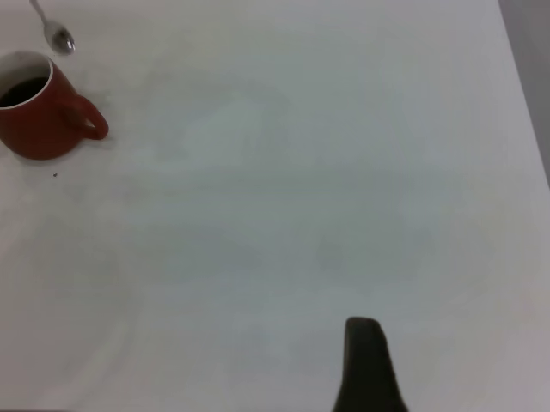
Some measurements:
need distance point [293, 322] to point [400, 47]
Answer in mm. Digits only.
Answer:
375
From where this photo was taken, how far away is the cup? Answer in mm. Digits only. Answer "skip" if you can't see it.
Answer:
513
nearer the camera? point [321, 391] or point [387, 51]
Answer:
point [321, 391]
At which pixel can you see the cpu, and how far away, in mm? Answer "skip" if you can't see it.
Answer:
skip
